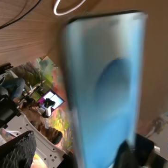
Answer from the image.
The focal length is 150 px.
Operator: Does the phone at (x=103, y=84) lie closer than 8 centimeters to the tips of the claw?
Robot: yes
